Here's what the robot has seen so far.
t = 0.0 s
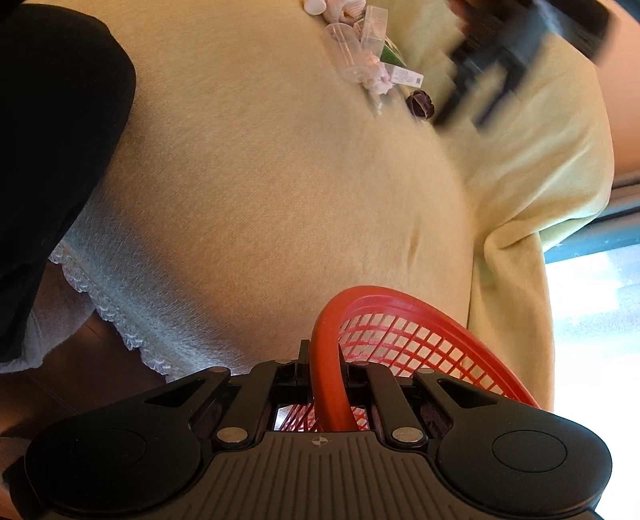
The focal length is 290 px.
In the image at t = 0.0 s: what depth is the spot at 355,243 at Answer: about 26.4 cm
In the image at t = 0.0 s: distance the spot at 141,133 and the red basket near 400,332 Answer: about 21.2 cm
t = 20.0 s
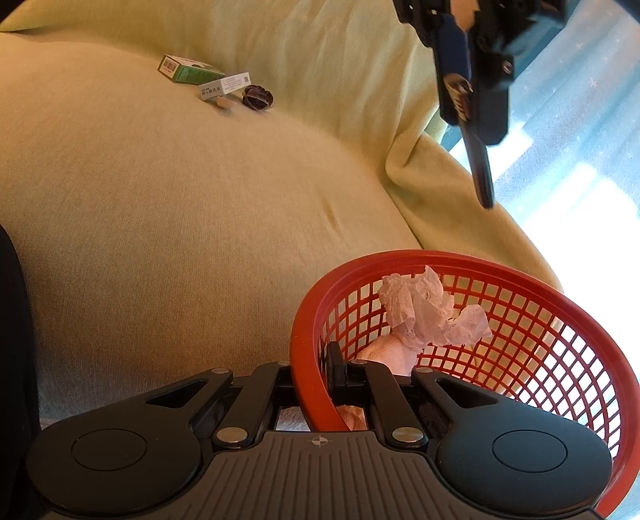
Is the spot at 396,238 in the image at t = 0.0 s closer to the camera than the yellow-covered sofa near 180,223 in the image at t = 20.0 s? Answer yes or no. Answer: no
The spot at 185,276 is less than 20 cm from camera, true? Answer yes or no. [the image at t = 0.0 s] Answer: yes
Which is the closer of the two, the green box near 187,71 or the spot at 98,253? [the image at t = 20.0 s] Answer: the spot at 98,253
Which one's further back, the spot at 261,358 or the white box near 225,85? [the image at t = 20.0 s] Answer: the white box near 225,85
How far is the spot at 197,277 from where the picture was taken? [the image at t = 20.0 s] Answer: about 20.1 cm
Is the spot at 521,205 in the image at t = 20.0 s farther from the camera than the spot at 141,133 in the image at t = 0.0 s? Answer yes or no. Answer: yes
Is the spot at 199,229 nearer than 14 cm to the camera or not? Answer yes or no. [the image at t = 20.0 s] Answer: no
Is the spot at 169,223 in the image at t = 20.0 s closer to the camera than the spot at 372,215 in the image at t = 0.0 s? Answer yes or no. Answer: yes
